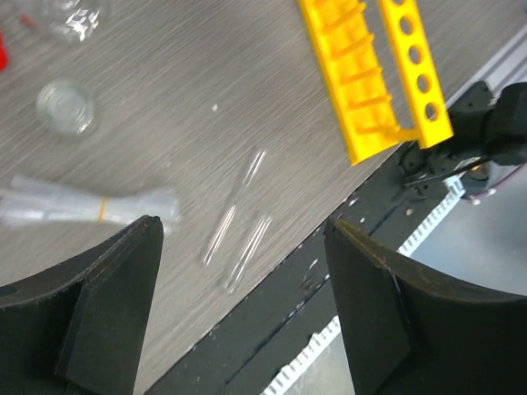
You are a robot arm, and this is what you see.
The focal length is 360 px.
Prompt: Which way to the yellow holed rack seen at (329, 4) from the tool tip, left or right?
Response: Right

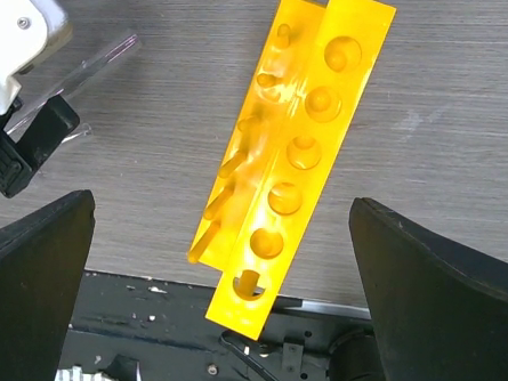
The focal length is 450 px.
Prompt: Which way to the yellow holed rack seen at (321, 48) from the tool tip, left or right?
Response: Right

